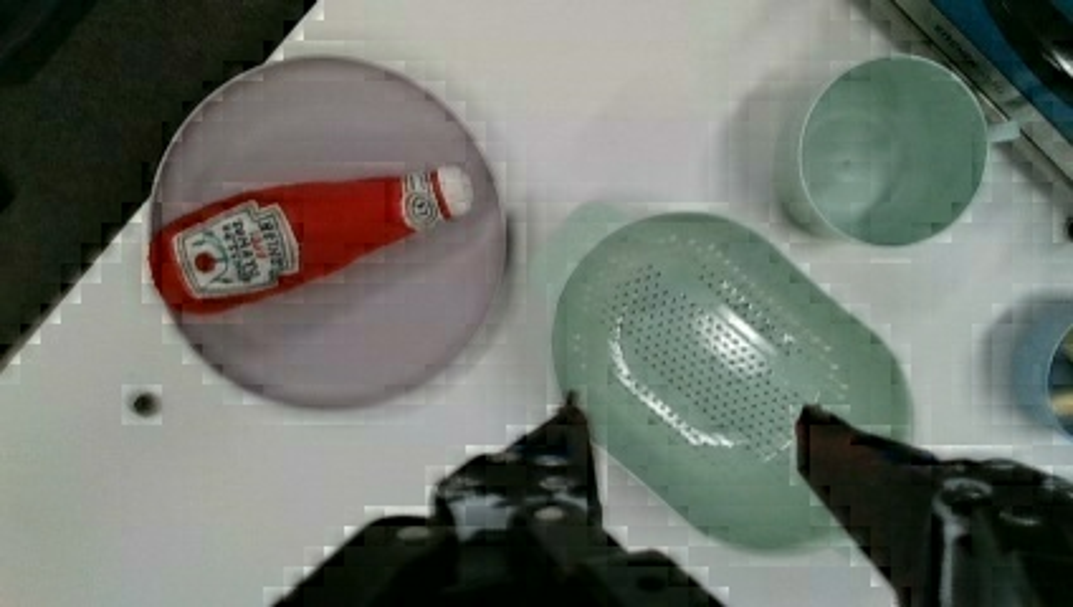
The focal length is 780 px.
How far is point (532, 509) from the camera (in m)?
0.111
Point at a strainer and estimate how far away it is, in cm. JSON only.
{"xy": [704, 342], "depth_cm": 55.5}
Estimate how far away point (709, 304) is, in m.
0.555
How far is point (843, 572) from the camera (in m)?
0.580
